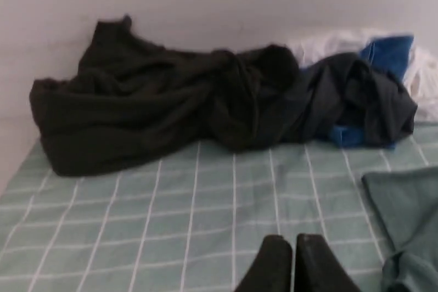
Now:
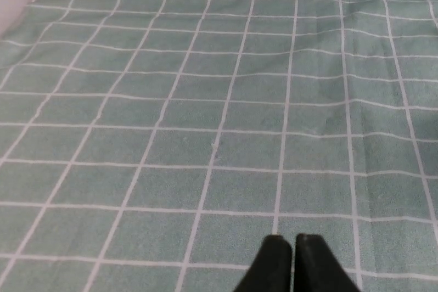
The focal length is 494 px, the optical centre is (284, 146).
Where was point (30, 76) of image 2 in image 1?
[1, 291]
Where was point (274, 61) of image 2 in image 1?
[219, 239]
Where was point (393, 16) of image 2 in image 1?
[317, 174]
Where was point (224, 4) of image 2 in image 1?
[171, 179]
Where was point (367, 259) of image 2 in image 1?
out of view
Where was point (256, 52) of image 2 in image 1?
[203, 231]
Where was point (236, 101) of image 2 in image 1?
[189, 289]
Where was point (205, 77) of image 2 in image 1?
[159, 266]
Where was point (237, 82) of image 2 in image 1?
[189, 267]
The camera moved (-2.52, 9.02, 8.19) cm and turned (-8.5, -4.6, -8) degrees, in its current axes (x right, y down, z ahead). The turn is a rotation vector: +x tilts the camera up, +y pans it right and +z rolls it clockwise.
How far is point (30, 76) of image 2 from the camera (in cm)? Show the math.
Match in image 1: (1, 291)
Lens distortion: small
With the camera's turn undone = (1, 291) rotated by (8.5, 4.6, 8) degrees = (47, 175)
Parallax in y = 175 - 76 = 99 px
Pixels from centre = 175 - 146 = 29 px
Depth = (focal length * move down - pixels from centre * move ahead) / parallax = (494 * 9.02 - 29 * 8.19) / 99 = (4455.88 - 237.51) / 99 = 4218.37 / 99 = 42.6 cm
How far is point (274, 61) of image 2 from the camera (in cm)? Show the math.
Match in image 1: (219, 239)
Lens distortion: small
With the camera's turn undone = (219, 239) rotated by (8.5, 4.6, 8) degrees = (253, 157)
Parallax in y = 157 - 61 = 96 px
Pixels from centre = 157 - 146 = 11 px
Depth = (focal length * move down - pixels from centre * move ahead) / parallax = (494 * 9.02 - 11 * 8.19) / 96 = (4455.88 - 90.09) / 96 = 4365.79 / 96 = 45.5 cm
